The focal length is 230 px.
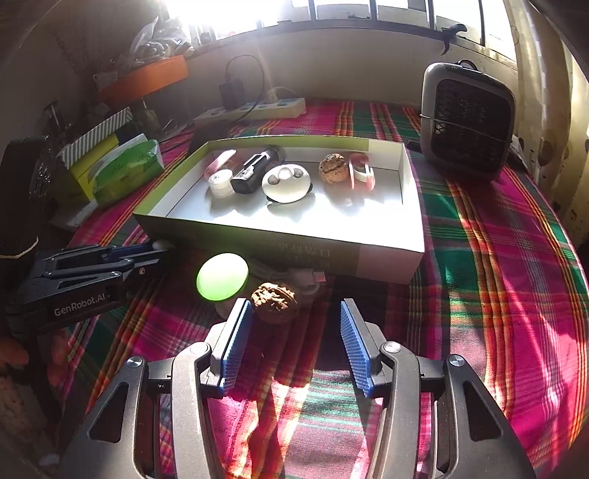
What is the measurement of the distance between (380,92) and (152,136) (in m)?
0.58

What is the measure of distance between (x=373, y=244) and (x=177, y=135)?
546mm

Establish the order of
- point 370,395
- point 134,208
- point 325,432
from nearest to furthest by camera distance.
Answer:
1. point 370,395
2. point 325,432
3. point 134,208

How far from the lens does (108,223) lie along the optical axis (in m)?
0.25

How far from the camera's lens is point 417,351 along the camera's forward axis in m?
0.11

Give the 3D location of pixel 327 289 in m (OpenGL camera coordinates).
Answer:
(0.022, -0.027, -0.145)

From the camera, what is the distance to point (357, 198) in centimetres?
19.8

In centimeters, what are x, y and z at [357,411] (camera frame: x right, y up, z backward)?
(3.4, -8.7, -9.3)

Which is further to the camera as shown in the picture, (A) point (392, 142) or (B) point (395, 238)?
(A) point (392, 142)

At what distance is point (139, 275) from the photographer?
0.13 m

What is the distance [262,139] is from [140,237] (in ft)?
0.59

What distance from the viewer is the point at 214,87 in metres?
0.49

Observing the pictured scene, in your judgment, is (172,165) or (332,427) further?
(172,165)

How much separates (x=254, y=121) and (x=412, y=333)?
436mm

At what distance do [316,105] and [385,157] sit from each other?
12.23 inches

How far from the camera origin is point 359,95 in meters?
0.44

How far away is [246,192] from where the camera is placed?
221 mm

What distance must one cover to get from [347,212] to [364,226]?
21mm

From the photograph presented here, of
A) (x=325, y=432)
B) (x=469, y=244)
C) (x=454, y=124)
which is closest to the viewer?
(x=325, y=432)

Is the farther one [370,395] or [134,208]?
[134,208]

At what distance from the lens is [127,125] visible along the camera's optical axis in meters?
0.37

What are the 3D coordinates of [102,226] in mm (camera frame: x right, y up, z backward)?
(-283, 30, -248)

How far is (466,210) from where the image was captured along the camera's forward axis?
173 mm
